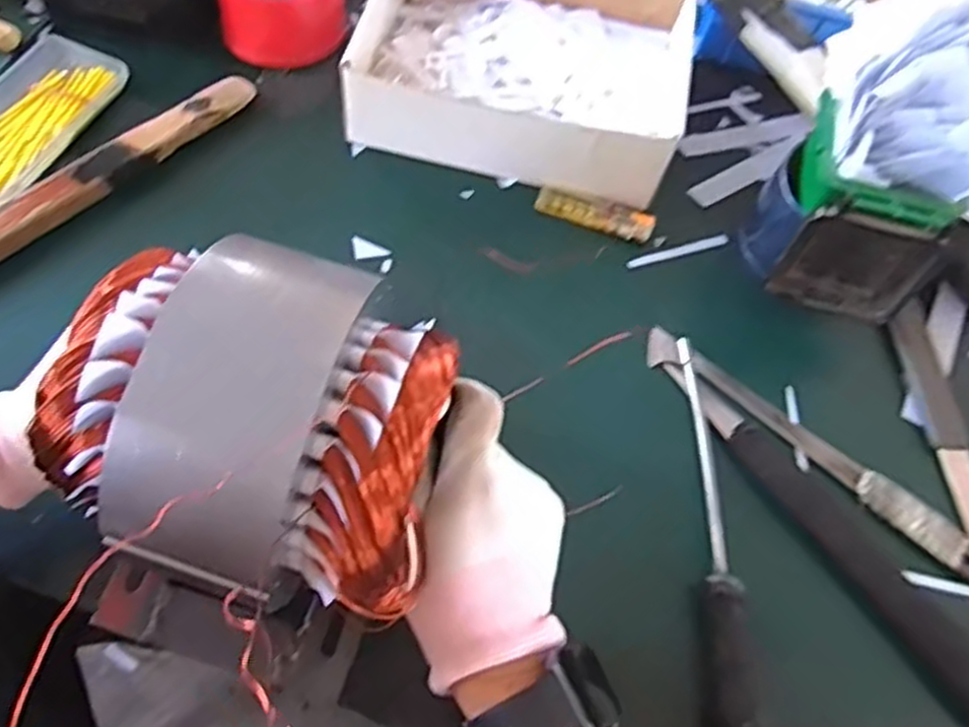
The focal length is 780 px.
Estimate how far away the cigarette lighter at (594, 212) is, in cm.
57.6
